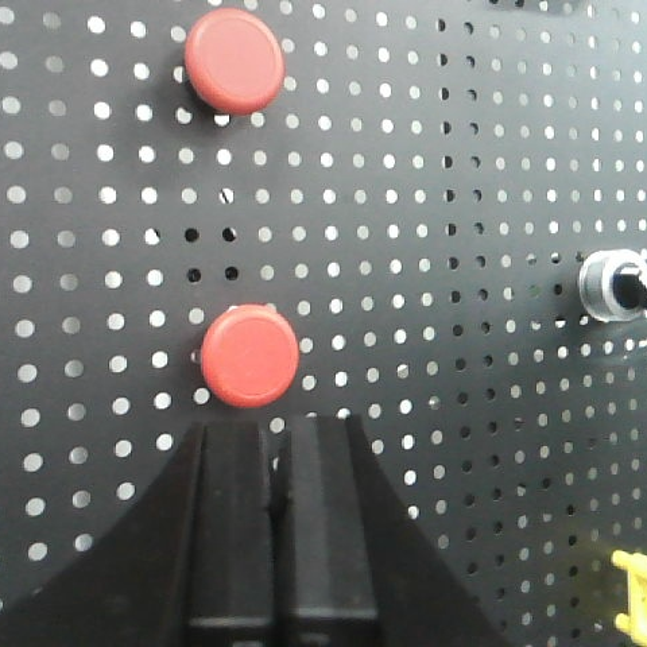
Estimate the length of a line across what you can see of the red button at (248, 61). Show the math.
Actual span ~ 3.6 cm
Endpoints: (185, 61), (283, 61)
Span in the image = 283 - 185 = 98 px
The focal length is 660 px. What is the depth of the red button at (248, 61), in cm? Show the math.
Depth = focal length * actual span / span in the image = 660 * 3.6 / 98 = 24.2 cm
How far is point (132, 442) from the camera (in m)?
0.249
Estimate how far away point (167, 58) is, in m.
0.256
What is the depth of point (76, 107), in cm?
24.1
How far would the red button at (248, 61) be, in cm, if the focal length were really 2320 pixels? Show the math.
Depth = focal length * actual span / span in the image = 2320 * 3.6 / 98 = 85.2 cm
